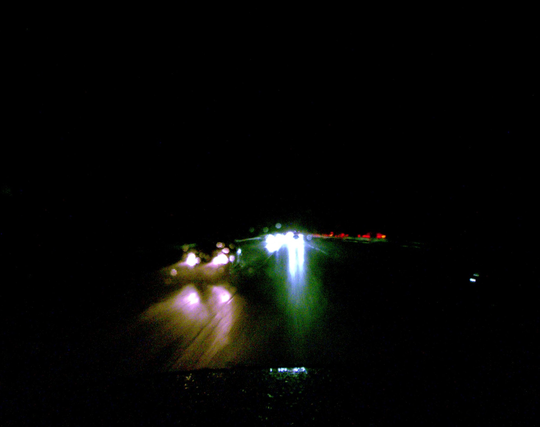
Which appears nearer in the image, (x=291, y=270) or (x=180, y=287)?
(x=180, y=287)

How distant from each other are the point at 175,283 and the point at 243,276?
2511 millimetres

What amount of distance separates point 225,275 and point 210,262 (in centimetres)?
79

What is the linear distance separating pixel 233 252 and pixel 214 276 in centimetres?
148

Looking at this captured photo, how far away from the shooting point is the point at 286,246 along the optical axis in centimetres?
3229

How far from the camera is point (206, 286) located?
9.62 metres

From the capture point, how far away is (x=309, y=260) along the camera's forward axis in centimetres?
1552

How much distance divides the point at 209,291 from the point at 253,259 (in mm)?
9467

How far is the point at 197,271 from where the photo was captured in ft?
32.3

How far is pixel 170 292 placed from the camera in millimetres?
8119

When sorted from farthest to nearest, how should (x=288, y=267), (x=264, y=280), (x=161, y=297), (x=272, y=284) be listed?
(x=288, y=267)
(x=264, y=280)
(x=272, y=284)
(x=161, y=297)

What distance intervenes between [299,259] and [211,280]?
8141mm

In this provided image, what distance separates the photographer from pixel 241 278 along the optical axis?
10035 mm

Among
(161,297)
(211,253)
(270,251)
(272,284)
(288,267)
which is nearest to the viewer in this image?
(161,297)

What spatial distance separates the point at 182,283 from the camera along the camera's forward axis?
9.43 metres

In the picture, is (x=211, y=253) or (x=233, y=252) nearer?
(x=211, y=253)

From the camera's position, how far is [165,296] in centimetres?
751

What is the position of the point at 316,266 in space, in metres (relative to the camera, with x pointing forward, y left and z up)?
(12.76, -2.35, -2.68)

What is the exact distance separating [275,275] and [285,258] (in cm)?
693

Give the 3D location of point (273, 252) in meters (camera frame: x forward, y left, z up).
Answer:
(23.77, -0.35, -3.61)

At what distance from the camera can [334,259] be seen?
15598 mm

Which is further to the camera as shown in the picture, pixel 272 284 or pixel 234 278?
pixel 234 278

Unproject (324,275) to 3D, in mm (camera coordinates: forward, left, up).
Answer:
(10037, -2205, -2477)
